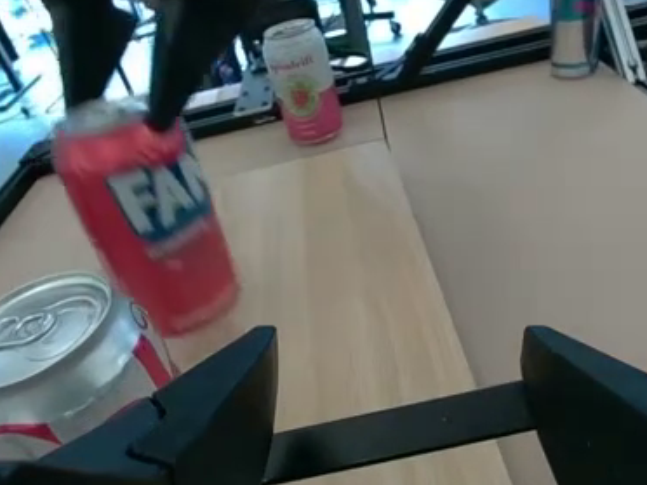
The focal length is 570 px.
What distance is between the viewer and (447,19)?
0.68m

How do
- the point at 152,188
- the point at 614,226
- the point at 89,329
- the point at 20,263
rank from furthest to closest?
the point at 20,263 > the point at 614,226 > the point at 152,188 > the point at 89,329

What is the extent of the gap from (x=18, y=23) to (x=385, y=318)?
440.1 cm

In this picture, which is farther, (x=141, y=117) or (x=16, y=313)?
(x=141, y=117)

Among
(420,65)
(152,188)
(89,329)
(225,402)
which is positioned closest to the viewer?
(225,402)

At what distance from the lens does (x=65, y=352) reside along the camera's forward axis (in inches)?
7.25

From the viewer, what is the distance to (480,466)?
0.822 ft

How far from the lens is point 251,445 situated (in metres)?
0.09

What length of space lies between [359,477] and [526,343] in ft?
0.59

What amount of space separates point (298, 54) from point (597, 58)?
34.7cm

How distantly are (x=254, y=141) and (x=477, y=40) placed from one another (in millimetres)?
337

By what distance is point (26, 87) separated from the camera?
154.85 inches

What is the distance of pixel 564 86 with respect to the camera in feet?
2.09

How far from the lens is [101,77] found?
299 mm

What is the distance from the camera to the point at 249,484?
8.6cm

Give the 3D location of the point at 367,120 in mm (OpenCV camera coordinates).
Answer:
(54, -146, 678)

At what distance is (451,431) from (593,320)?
0.29 meters

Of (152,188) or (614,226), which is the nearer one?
(152,188)

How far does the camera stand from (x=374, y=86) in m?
0.71

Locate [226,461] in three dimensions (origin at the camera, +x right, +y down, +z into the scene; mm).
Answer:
(-13, 29, 75)

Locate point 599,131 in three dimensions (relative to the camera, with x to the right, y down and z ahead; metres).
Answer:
(0.269, -0.109, 0.537)

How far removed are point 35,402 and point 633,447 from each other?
17.1 centimetres

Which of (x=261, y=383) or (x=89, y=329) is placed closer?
(x=261, y=383)
